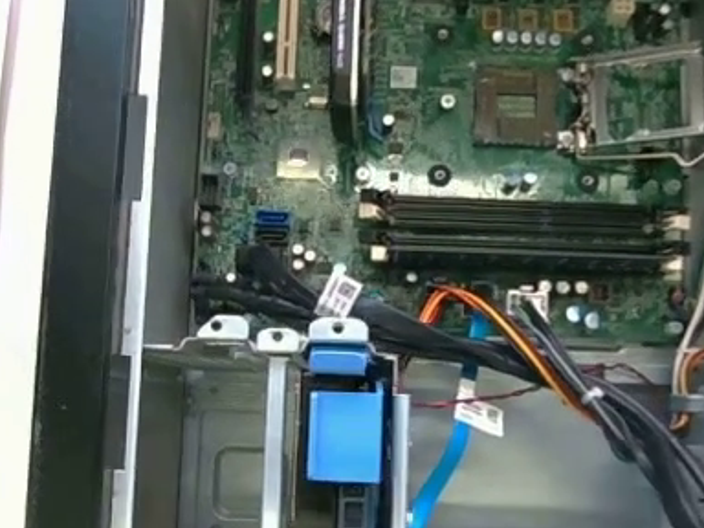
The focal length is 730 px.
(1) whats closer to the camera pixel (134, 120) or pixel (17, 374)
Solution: Pixel (134, 120)
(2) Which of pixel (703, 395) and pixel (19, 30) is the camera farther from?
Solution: Pixel (19, 30)
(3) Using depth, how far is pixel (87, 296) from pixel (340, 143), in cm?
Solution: Approx. 20.1 cm
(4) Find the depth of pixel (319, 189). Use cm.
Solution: Approx. 37.4 cm
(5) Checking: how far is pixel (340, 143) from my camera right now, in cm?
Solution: Approx. 37.9 cm
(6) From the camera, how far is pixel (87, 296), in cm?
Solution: Approx. 20.3 cm
